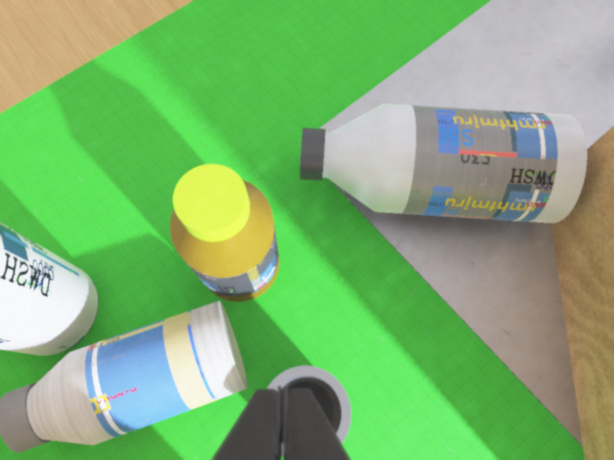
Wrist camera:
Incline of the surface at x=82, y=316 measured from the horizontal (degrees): 90
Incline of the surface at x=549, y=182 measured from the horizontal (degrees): 41
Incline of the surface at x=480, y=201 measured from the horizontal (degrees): 68
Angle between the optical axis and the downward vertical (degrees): 19
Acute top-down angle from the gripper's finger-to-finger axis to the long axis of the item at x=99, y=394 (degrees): 19
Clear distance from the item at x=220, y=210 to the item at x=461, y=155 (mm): 31
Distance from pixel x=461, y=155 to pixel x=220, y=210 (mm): 130
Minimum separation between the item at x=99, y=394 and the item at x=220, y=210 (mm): 5
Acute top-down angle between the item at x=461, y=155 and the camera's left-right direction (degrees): 4
